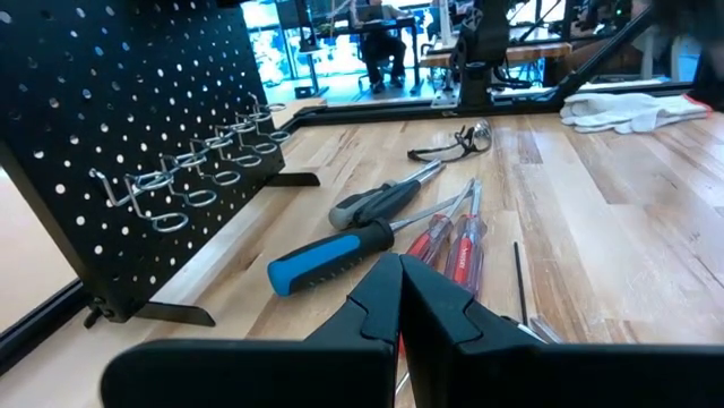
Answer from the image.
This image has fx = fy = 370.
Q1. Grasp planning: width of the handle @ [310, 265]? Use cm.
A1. 3.5

